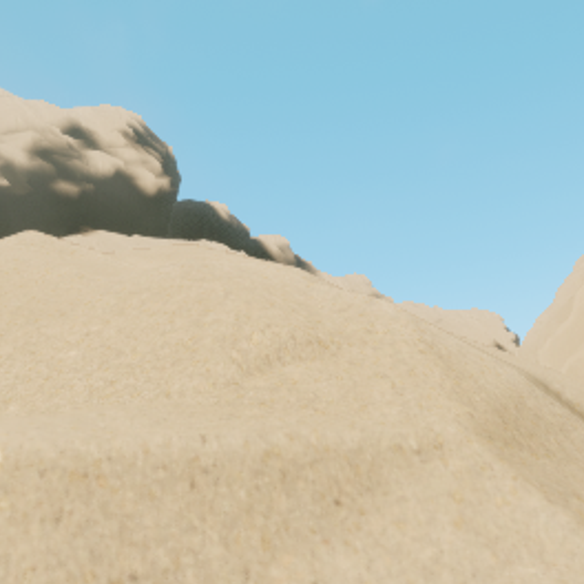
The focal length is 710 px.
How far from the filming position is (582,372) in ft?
107

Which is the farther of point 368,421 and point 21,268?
point 21,268

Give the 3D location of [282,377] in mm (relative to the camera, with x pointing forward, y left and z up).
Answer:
(942, 9, -118)

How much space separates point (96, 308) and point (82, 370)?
0.74 feet

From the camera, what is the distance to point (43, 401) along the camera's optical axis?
0.92m

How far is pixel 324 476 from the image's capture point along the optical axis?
710 mm

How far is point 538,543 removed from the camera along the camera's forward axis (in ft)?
2.15

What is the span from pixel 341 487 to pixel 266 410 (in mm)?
182

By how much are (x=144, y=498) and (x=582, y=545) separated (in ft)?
1.41

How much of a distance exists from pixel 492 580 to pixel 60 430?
445 millimetres

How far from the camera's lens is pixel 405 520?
670mm

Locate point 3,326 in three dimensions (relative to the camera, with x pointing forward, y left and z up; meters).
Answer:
(1.17, 0.43, -0.07)

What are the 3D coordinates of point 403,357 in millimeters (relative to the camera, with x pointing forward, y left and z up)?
(987, -160, -96)

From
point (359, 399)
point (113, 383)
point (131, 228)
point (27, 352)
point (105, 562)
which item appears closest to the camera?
point (105, 562)

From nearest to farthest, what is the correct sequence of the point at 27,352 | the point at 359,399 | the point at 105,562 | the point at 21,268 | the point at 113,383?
the point at 105,562 → the point at 359,399 → the point at 113,383 → the point at 27,352 → the point at 21,268

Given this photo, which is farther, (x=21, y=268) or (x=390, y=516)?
(x=21, y=268)

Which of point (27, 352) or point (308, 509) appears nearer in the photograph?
point (308, 509)

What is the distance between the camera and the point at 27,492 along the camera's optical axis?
0.63 meters

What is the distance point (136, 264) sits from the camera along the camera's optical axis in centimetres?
203

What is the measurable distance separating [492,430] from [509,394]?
14 centimetres

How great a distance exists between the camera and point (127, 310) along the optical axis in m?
1.17

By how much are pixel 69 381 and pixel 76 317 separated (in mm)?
224

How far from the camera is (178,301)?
3.89 ft
